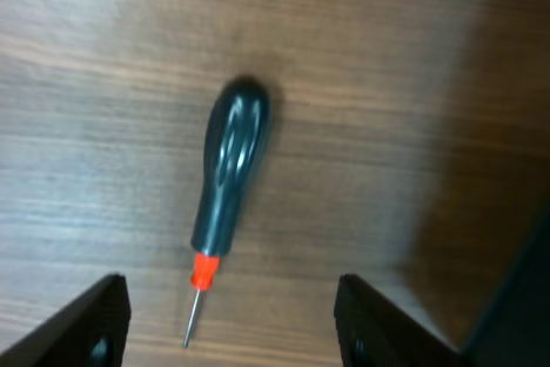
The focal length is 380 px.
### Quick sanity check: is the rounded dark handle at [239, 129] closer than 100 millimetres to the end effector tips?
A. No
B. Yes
B

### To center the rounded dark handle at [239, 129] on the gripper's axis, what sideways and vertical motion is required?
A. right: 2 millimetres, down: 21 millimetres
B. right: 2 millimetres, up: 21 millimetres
B

